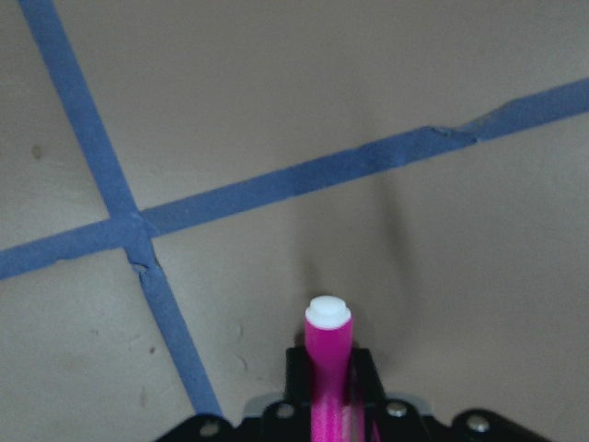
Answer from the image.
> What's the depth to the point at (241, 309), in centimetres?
15.3 centimetres
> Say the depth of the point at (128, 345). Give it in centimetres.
15.9 centimetres
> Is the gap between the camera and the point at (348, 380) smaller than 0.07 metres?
no
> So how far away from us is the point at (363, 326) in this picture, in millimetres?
154 millimetres
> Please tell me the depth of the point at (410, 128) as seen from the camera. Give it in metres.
0.134 metres
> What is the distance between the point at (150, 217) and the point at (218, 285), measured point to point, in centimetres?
3.3 centimetres
